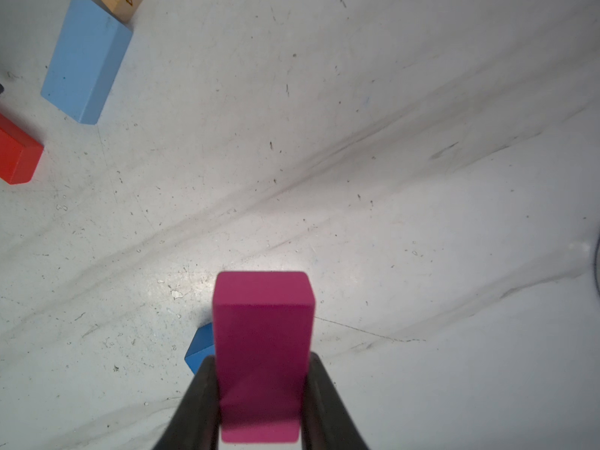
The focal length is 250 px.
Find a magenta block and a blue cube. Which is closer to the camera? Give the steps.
Magenta block: pixel (264, 303), depth ≈ 6.6 cm
Blue cube: pixel (206, 345), depth ≈ 18.8 cm
Comparison: 6.6 < 18.8
Answer: magenta block
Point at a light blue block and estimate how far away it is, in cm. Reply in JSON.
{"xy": [93, 39], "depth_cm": 15.3}
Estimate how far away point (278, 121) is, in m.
0.174
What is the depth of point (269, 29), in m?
0.162
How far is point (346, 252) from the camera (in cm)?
19.3
